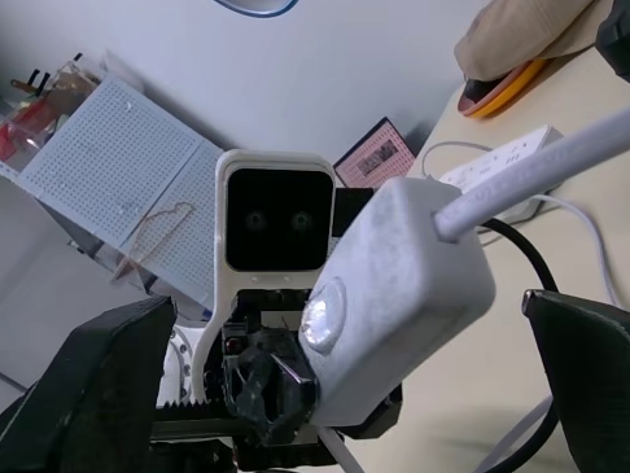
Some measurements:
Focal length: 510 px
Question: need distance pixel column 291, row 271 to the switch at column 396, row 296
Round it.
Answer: 5 in

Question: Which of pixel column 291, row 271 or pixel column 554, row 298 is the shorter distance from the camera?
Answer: pixel column 554, row 298

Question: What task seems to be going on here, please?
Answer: A robot seems to be handling a white, block-shaped piece attached to a cable.

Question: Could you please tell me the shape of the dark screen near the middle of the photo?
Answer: It is roughly square with rounded corners.

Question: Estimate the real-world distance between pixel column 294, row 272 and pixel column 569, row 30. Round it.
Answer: 22 in

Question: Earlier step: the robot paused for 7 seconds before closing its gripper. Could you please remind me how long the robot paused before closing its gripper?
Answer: 7 seconds

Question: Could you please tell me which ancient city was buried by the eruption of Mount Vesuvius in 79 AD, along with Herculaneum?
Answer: Pompeii

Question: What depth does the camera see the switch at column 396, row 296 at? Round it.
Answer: 3 in

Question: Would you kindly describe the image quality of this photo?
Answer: Fairly well lit, slightly soft

